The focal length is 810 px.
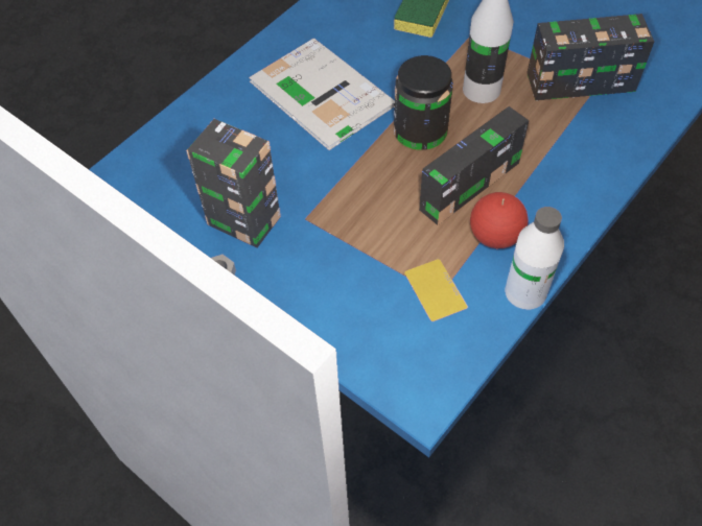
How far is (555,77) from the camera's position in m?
1.25

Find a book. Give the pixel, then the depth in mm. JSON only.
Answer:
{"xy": [322, 93], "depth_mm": 1301}

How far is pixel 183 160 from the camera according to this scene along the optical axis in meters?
1.24

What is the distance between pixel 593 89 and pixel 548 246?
1.383 ft

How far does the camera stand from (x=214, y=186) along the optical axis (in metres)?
1.07

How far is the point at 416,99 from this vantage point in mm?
1151

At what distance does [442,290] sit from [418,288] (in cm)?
3.2

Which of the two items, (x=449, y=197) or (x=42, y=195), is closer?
(x=42, y=195)

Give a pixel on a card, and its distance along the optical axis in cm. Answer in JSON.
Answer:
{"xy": [436, 290], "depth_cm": 110.0}

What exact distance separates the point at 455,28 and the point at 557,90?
0.23 metres

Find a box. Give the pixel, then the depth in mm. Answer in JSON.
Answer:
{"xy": [235, 182], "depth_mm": 1033}

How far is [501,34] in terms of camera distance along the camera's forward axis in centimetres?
118.0

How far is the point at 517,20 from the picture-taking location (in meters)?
1.40

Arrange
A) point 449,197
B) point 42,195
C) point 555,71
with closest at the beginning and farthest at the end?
point 42,195
point 449,197
point 555,71

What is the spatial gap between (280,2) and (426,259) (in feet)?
6.07

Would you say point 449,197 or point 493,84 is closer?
point 449,197

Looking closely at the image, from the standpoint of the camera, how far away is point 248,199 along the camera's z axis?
1.05 m

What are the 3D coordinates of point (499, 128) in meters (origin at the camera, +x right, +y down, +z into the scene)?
(0.207, -0.187, 1.134)

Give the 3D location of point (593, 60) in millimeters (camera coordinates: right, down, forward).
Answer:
(364, -305, 1229)

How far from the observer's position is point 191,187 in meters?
1.21
